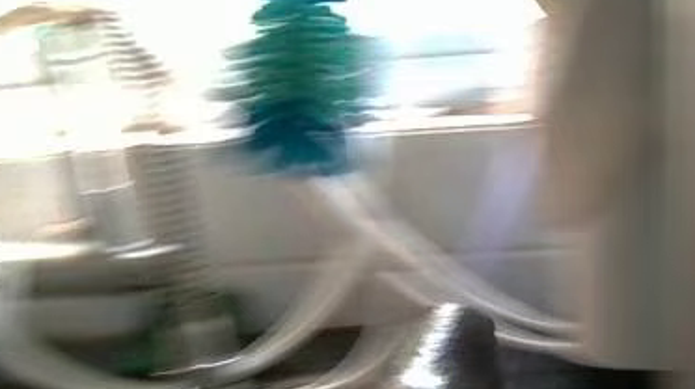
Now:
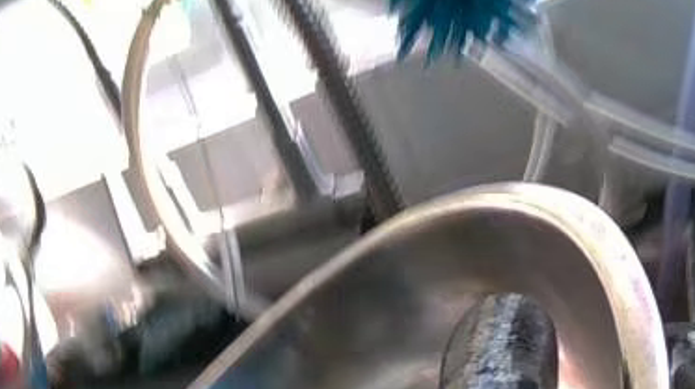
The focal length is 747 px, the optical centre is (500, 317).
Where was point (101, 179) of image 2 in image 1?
out of view
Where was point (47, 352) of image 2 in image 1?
out of view
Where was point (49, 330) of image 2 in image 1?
out of view
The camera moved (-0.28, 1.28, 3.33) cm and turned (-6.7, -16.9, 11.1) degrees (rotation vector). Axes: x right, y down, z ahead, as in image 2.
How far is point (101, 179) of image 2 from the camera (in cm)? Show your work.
In image 1: out of view, so can't triangulate
Estimated depth ≈ 50.2 cm
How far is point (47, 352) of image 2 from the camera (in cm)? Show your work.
In image 1: out of view, so can't triangulate
Estimated depth ≈ 54.1 cm
